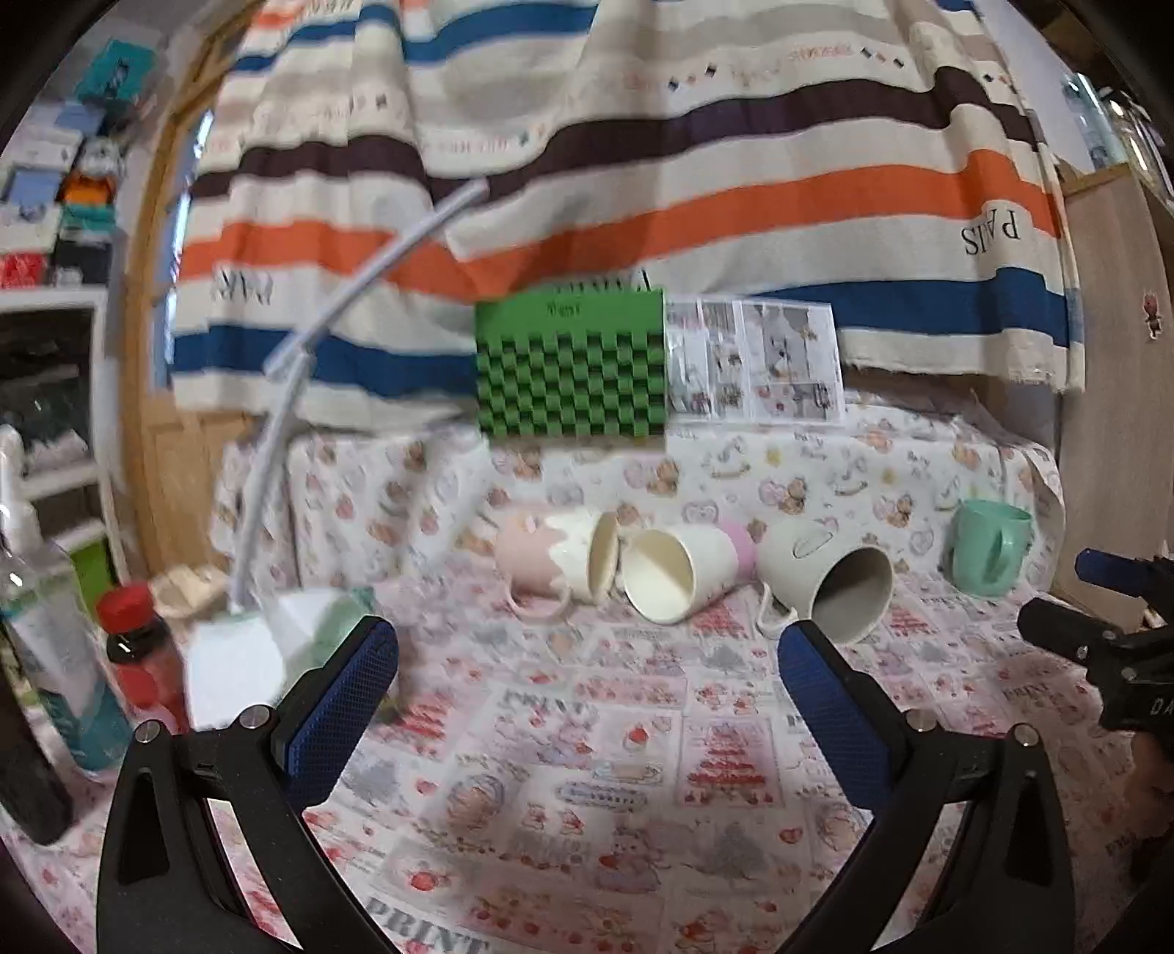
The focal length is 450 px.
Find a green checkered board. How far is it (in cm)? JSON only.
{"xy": [564, 362], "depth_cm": 38.8}
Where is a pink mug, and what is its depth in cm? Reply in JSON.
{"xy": [560, 555], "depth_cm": 35.9}
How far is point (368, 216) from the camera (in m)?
0.386
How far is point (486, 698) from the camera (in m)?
0.255
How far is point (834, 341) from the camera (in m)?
0.479
